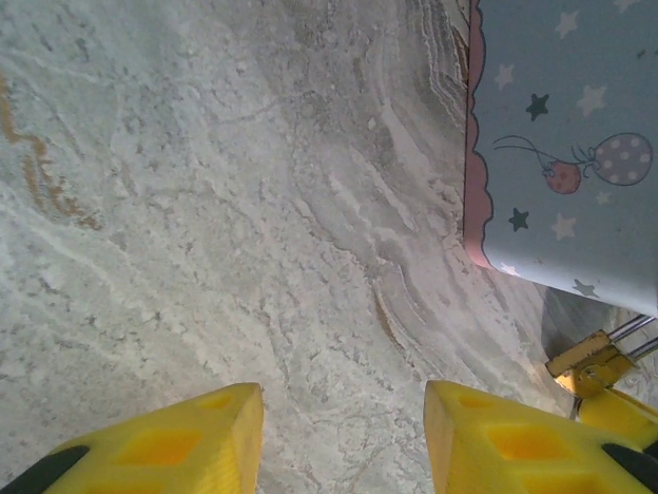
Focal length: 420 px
How far does the surface at x=523, y=129 lie from the point of view of this shot?
11.2 cm

I need the actual distance from the surface at x=321, y=227 to the padlock at x=585, y=359, not the on-screen one.
11.9 cm

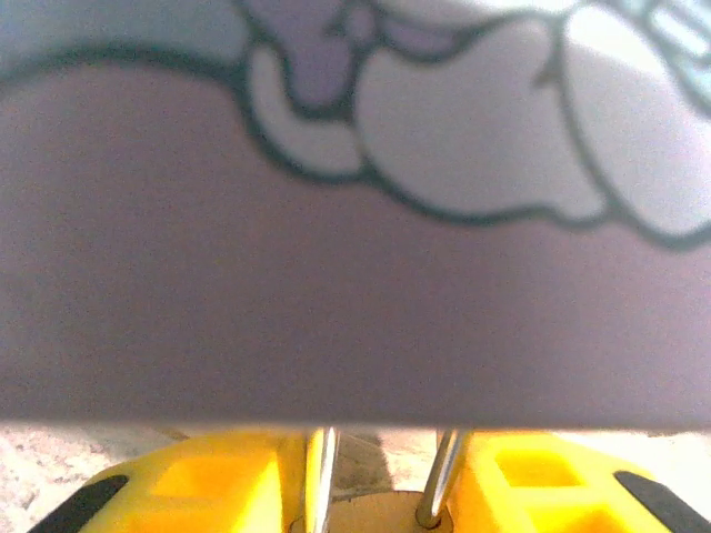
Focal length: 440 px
How far does the surface at x=630, y=481 lie from the point of view of this shot?
6.1 cm

I need the actual distance from the surface at x=282, y=485 to the surface at x=70, y=466, not the on-screen one.
4.6 cm

